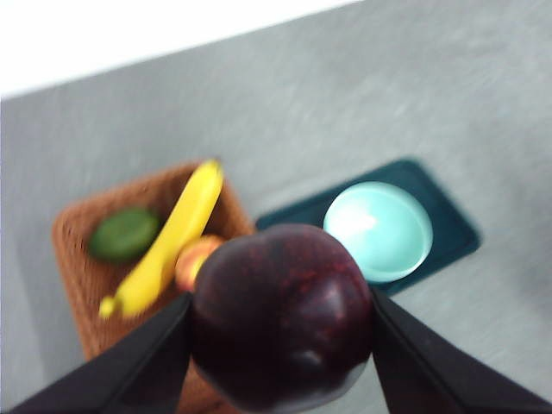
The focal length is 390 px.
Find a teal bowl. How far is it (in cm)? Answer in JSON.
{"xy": [380, 223], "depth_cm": 50.9}
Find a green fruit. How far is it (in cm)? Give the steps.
Pixel: (127, 233)
Edge pixels: (113, 214), (135, 257)
Span in the image = sqrt((135 - 113)^2 + (257 - 214)^2) = 48 px
Actual span ≈ 5.4 cm
Depth = focal length * actual span / span in the image = 390 * 5.4 / 48 = 43.9 cm
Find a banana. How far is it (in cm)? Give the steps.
Pixel: (148, 279)
Edge pixels: (121, 312), (222, 170)
Span in the image = sqrt((222 - 121)^2 + (312 - 170)^2) = 174 px
Actual span ≈ 18.2 cm
Depth = focal length * actual span / span in the image = 390 * 18.2 / 174 = 40.8 cm
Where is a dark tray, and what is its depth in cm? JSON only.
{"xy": [454, 236], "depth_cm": 52.0}
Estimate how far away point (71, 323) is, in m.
0.437
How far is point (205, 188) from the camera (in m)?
0.431
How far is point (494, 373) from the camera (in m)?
0.077
